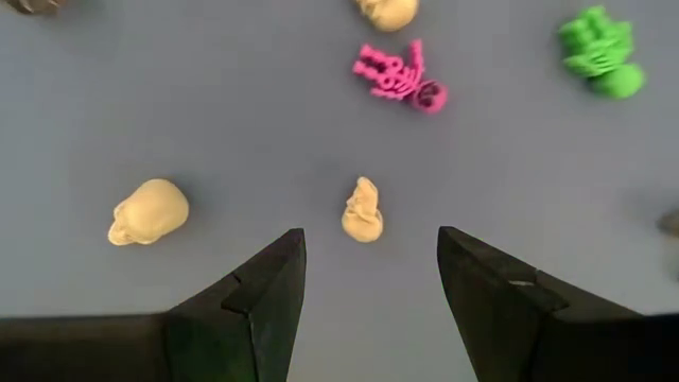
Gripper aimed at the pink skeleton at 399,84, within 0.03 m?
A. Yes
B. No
B.
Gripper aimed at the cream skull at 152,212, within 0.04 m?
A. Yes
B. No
B.
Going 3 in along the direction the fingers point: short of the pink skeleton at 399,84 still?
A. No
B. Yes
A.
